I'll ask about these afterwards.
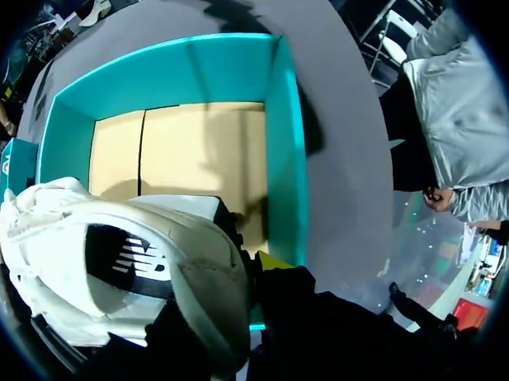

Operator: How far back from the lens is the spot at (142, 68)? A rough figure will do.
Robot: It's roughly 0.15 meters from the lens.
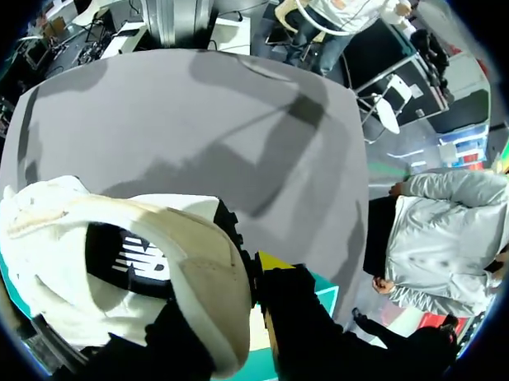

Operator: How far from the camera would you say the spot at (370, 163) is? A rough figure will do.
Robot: Around 1.62 meters.
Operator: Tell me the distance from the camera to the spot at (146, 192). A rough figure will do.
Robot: I'd estimate 0.33 meters.
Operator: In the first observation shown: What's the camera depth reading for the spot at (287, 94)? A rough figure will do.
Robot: I'd estimate 0.14 meters.
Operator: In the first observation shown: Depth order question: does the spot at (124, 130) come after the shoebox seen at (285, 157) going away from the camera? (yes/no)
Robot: yes
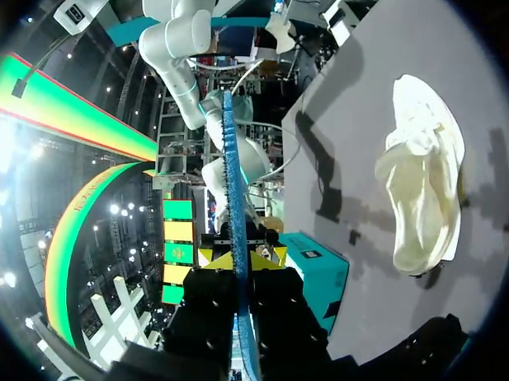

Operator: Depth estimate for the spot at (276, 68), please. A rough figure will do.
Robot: Looks like 2.49 meters.
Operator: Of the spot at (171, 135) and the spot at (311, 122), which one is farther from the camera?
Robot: The spot at (171, 135) is farther.
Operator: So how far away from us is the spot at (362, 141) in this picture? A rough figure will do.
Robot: The depth is 0.35 meters.
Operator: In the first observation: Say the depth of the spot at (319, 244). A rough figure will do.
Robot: The spot at (319, 244) sits about 0.28 meters away.
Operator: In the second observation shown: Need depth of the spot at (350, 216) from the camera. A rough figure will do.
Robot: It's roughly 0.49 meters from the lens.
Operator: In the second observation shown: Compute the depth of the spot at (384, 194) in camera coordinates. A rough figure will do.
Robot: Depth: 1.66 meters.
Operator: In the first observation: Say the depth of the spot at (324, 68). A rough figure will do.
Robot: Roughly 0.29 meters from the viewpoint.
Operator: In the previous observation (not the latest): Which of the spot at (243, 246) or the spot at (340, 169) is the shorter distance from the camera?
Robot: The spot at (243, 246), I think.
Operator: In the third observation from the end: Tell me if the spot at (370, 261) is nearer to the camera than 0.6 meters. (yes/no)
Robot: yes
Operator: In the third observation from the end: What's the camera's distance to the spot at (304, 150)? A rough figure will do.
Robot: Somewhere near 0.14 meters.
